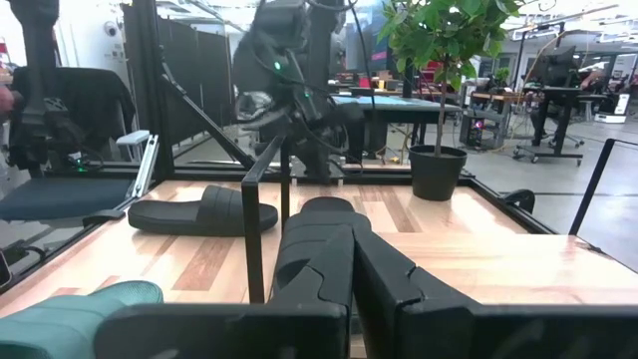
For an observer way out past the black slide near (x=209, y=217) and the teal slide near (x=47, y=332), facing the camera, which would be the background object, the black slide near (x=209, y=217) or the teal slide near (x=47, y=332)?
A: the teal slide B: the black slide
Answer:
A: the teal slide
If a line-scan sensor read this frame column by column starting from the left edge, which would it capture first, the teal slide near (x=47, y=332) or the black slide near (x=209, y=217)?
A: the teal slide B: the black slide
Answer:
A: the teal slide
If the gripper's shell got scuffed by the black slide near (x=209, y=217), which side, right or left in the camera's view, would the scuff least likely be on?
A: right B: left
Answer:
A: right
When a scanner sweeps this picture from top to bottom, does it reach the teal slide near (x=47, y=332) earlier than the black slide near (x=209, y=217)?
A: no B: yes
Answer:
A: no
